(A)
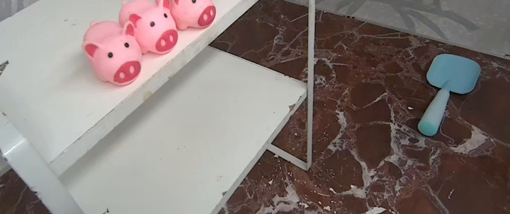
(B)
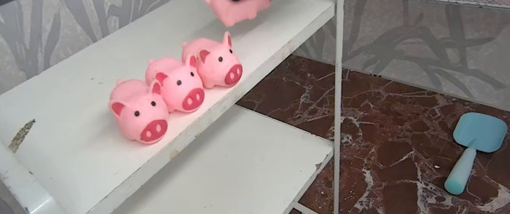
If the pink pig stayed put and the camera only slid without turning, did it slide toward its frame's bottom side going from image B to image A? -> yes
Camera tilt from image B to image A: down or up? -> down
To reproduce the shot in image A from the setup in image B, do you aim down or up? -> down
